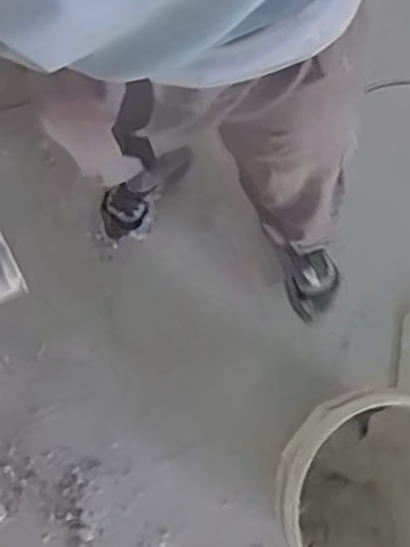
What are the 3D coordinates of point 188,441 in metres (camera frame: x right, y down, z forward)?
(-0.026, 0.303, 1.386)

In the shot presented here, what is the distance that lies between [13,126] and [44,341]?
43.8cm

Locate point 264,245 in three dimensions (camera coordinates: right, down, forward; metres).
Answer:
(0.120, -0.057, 1.411)

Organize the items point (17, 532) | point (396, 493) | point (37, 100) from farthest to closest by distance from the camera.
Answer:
1. point (17, 532)
2. point (396, 493)
3. point (37, 100)

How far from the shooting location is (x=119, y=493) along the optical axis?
4.518 ft

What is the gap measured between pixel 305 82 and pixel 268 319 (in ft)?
2.663

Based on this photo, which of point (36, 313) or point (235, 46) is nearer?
point (235, 46)

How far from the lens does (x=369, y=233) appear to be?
144.6 cm

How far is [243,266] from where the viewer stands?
1411mm

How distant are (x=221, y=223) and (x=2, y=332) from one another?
1.542 ft

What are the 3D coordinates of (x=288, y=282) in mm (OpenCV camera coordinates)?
(168, 15, 1412)

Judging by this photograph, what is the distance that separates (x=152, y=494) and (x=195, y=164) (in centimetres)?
61.5

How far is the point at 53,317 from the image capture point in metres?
1.440

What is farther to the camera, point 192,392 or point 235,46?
point 192,392

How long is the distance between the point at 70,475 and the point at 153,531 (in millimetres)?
181

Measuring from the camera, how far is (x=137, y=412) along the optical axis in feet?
4.597

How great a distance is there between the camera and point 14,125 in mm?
1458

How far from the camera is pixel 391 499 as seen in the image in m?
1.226

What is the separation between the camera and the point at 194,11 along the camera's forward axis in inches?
15.63

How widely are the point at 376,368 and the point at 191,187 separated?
50.9 cm

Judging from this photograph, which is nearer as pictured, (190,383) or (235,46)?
(235,46)

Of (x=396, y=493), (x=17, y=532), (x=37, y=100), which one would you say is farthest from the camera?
(x=17, y=532)

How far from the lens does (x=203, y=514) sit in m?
1.365
